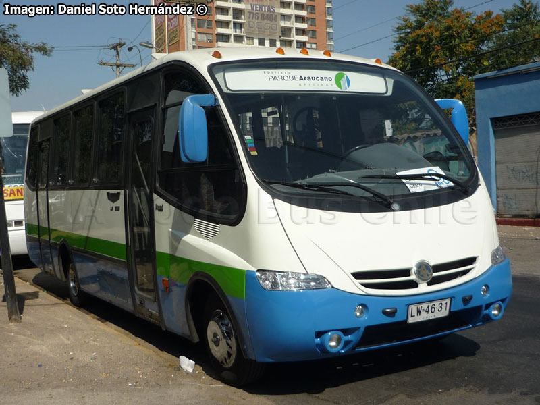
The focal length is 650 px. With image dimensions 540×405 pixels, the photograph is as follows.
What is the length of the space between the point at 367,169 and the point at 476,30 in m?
34.3

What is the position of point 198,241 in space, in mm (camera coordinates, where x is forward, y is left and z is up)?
(5062, 561, -308)

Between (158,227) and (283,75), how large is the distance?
174cm

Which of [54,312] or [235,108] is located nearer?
[235,108]

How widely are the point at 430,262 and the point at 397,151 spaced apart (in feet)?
3.44

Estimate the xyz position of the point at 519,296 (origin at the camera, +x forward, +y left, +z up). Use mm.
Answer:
(7980, -3068, -1158)

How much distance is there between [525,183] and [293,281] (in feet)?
49.5

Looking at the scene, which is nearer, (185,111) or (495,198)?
(185,111)

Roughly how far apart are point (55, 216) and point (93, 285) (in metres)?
1.93

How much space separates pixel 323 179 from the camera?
4754mm

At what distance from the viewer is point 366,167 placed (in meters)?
4.98

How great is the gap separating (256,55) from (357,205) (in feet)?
5.58

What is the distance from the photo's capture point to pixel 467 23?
116 ft

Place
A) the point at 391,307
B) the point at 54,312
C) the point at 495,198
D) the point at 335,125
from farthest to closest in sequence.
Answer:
the point at 495,198
the point at 54,312
the point at 335,125
the point at 391,307

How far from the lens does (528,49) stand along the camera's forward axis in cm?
3919

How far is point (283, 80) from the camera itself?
17.2 ft

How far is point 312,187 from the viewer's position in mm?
4598

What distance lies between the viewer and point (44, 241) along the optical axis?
9.98m

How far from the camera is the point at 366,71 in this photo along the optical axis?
18.7 feet

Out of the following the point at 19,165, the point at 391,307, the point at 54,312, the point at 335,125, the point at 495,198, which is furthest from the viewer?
the point at 495,198

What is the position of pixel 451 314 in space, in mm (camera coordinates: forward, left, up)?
(4719, -1323, -818)

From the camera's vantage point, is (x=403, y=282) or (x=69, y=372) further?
(x=69, y=372)

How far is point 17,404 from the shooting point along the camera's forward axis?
4574mm
